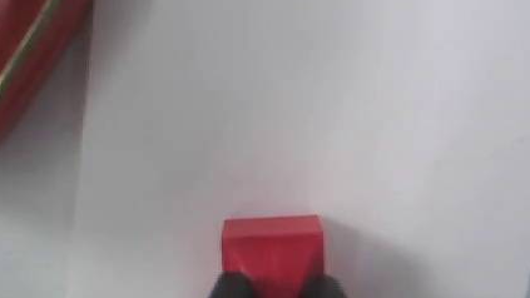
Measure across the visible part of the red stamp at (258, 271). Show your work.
Actual size ≈ 1.9 cm
Endpoints: (223, 271), (322, 271)
Size in the image = 322 - 223 = 99 px
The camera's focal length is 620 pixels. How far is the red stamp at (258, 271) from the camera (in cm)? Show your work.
Distance from the camera = focal length · actual size / size in the image = 620 · 1.9 / 99 = 11.9 cm
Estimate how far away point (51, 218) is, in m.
0.13
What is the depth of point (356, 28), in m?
0.12
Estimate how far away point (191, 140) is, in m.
0.13
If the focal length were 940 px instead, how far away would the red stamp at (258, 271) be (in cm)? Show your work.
Distance from the camera = focal length · actual size / size in the image = 940 · 1.9 / 99 = 18.0 cm
